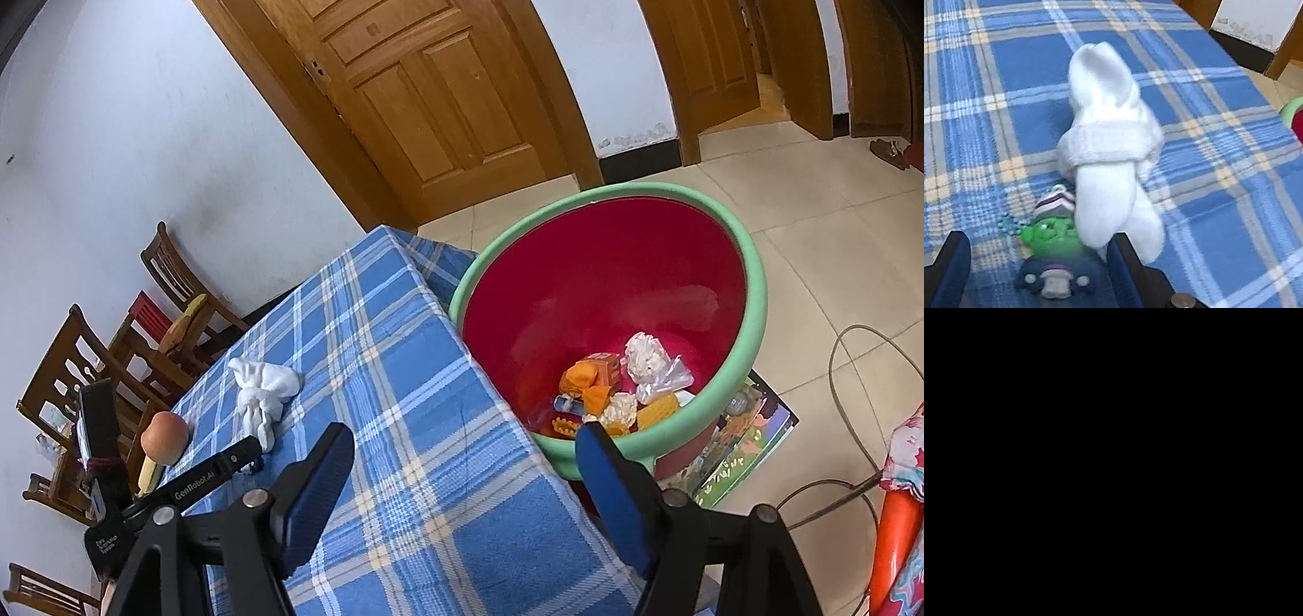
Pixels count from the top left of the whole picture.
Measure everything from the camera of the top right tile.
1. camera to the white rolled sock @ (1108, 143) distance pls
12.6 cm
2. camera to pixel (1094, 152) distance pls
12.6 cm
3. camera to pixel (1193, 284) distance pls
14.0 cm
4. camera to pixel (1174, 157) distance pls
18.2 cm
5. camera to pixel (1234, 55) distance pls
135.2 cm
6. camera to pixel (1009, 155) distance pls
15.5 cm
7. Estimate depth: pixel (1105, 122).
12.9 cm
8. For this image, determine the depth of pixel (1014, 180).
14.7 cm
